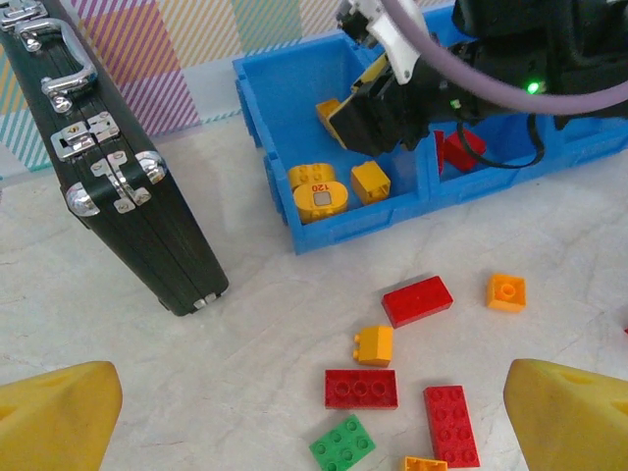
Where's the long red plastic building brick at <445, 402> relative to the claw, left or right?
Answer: right
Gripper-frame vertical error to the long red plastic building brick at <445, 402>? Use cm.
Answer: down by 20.6 centimeters
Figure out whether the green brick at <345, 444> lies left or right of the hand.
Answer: right
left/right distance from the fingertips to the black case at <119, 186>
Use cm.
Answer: left by 11.8 centimeters
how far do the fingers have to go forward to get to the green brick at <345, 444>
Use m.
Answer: 0.146 meters
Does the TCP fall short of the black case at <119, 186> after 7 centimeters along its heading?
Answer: yes
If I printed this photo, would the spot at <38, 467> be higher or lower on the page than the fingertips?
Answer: lower
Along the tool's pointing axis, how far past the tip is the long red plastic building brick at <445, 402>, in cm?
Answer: 17.0 centimeters
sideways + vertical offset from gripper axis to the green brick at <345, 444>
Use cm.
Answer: right by 3.1 centimeters; down by 22.7 centimeters
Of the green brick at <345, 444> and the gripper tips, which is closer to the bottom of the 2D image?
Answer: the green brick at <345, 444>
